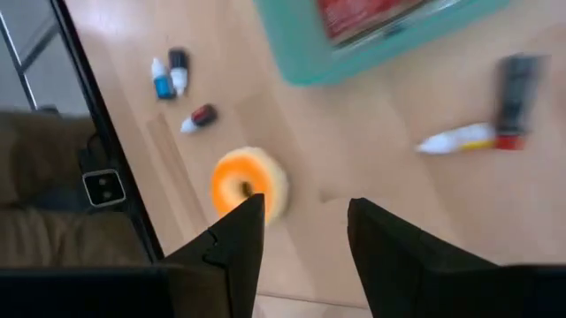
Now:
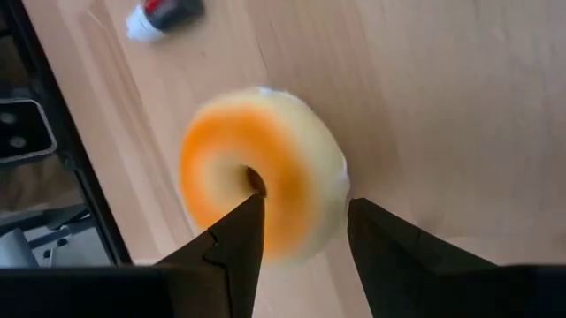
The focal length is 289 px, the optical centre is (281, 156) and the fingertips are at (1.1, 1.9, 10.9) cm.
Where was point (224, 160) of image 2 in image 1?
[232, 176]
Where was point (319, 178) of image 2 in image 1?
[277, 184]
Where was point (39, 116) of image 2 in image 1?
[117, 179]
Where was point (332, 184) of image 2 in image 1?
[282, 185]
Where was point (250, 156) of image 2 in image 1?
[246, 177]
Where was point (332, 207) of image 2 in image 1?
[283, 196]
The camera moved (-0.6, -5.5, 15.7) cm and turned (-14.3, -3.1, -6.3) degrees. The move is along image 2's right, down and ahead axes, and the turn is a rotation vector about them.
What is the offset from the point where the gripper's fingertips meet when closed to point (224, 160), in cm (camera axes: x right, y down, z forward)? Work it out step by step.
Same point in image 1: (232, 176)
Lens distortion: small
Without the rotation = (232, 176) rotated by (14.3, 3.1, 6.3) degrees = (249, 99)
Shift in y = 99 - 160 = -61 px
Pixels from centre = 99 - 156 = -57 px
Depth = (focal length · move down - pixels from centre · move ahead) / shift = (289 · (-5.5) - (-57) · 15.7) / (-61) = (-1589.5 - (-894.9)) / (-61) = -694.6 / (-61) = 11.4 cm
Right of the camera = (x - centre x) · depth / focal length = (224 - 281) · 11.4 / 289 = -2.2 cm
Down from the camera = (y - centre y) · depth / focal length = (160 - 156) · 11.4 / 289 = 0.2 cm
From the fingertips = (right, down, depth) - fingertips = (-2.2, 0.2, 11.4) - (1.1, 1.9, 10.9) = (-3.3, -1.7, 0.5) cm
Would closing now pinch that exact spot? maybe
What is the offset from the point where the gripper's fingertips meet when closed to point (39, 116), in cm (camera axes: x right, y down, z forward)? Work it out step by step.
Same point in image 1: (117, 179)
Lens distortion: small
Without the rotation = (117, 179) rotated by (14.3, 3.1, 6.3) degrees = (137, 90)
Shift in x = 137 - 39 = 98 px
Pixels from centre = 137 - 281 = -144 px
Depth = (focal length · move right - pixels from centre · move ahead) / shift = (289 · (-0.6) - (-144) · 15.7) / 98 = (-173.4 - (-2260.8)) / 98 = 2087.4 / 98 = 21.3 cm
Right of the camera ≈ -18.1 cm
Down from the camera ≈ -3.0 cm
From the fingertips = (right, down, depth) - fingertips = (-18.1, -3.0, 21.3) - (1.1, 1.9, 10.9) = (-19.2, -4.9, 10.4) cm
Would closing now pinch that exact spot? no
